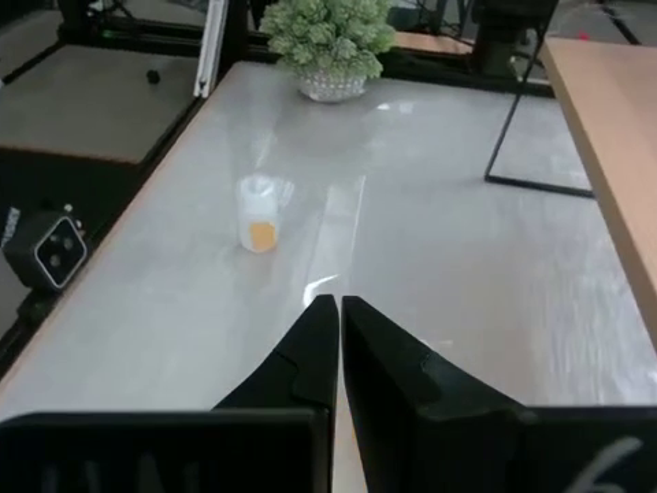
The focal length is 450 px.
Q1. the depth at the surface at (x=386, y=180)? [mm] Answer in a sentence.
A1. The surface at (x=386, y=180) appears at a camera distance of 465 mm.

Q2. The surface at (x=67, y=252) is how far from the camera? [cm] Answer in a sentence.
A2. The surface at (x=67, y=252) has a depth from the camera of 33.3 cm.

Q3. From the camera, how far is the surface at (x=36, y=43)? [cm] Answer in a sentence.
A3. Measured from the camera, the surface at (x=36, y=43) is 281.3 cm away.

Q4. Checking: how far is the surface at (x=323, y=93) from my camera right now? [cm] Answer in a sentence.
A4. Relative to the camera, the surface at (x=323, y=93) sits at a depth of 53.9 cm.

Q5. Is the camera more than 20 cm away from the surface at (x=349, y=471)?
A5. yep

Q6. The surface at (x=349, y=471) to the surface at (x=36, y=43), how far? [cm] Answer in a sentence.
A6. As the crow flies, the surface at (x=349, y=471) to the surface at (x=36, y=43) is 354.4 cm.

